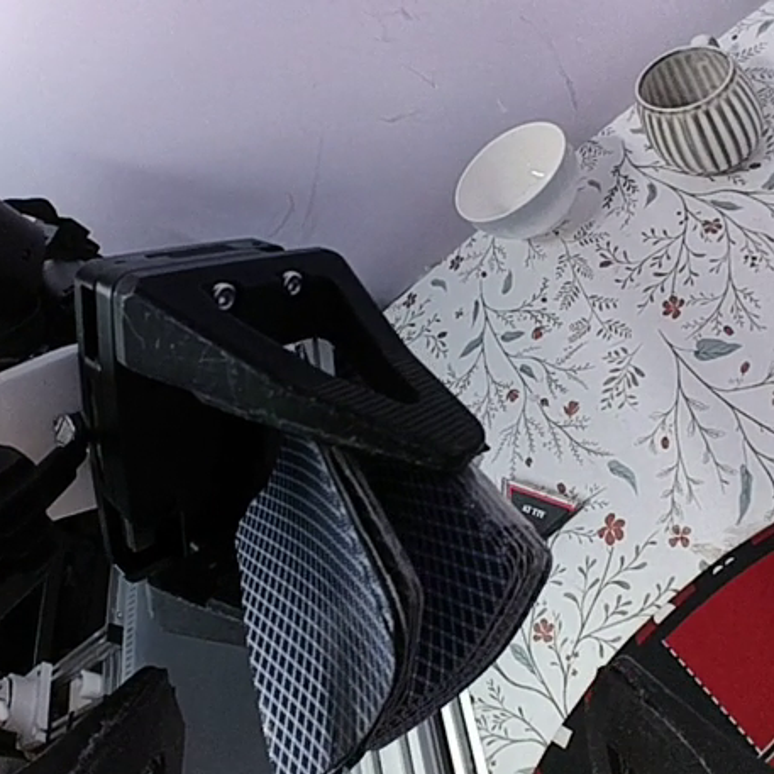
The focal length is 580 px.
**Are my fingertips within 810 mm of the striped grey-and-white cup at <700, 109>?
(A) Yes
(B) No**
(A) Yes

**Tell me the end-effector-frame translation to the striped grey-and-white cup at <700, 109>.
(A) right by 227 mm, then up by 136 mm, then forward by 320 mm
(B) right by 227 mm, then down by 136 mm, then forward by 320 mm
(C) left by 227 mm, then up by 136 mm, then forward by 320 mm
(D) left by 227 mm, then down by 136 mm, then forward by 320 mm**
(A) right by 227 mm, then up by 136 mm, then forward by 320 mm

